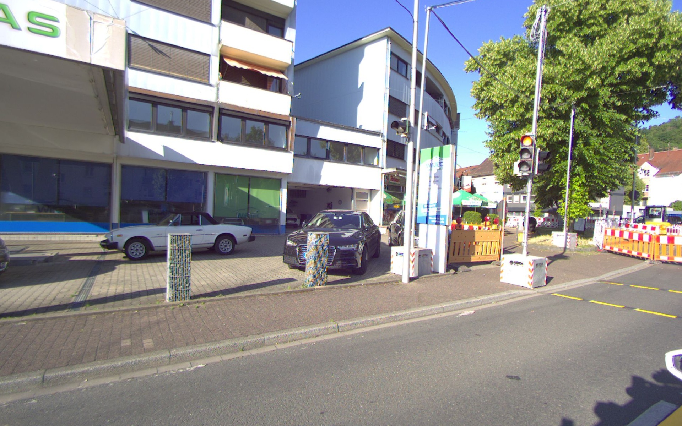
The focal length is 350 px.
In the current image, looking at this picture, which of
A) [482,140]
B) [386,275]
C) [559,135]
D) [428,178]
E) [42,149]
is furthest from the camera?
[482,140]

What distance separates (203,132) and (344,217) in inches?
375

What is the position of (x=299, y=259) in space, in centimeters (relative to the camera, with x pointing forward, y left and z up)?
(747, 95, -90)

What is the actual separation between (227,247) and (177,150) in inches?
263

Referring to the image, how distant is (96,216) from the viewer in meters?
14.1

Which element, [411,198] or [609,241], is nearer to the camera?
[411,198]

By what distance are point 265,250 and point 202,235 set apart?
6.58 feet

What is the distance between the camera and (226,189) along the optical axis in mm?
16805

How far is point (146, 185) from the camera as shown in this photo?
14998 millimetres

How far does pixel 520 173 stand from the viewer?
8074mm

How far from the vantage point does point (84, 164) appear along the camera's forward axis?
546 inches

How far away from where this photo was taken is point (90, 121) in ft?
38.4

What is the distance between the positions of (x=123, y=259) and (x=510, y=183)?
19.0 meters

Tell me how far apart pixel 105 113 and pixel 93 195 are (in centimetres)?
503

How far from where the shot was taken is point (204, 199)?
634 inches

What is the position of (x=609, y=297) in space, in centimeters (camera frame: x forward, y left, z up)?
(671, -510, -151)

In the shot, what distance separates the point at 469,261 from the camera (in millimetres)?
10507

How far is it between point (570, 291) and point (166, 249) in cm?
772

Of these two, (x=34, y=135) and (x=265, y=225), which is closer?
(x=34, y=135)

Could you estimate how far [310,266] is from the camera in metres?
6.48

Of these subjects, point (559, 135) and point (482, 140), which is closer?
point (559, 135)

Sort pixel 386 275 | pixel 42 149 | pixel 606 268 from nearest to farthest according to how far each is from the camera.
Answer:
pixel 386 275
pixel 606 268
pixel 42 149

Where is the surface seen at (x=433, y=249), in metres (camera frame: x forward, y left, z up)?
(8.81, -2.25, -0.82)
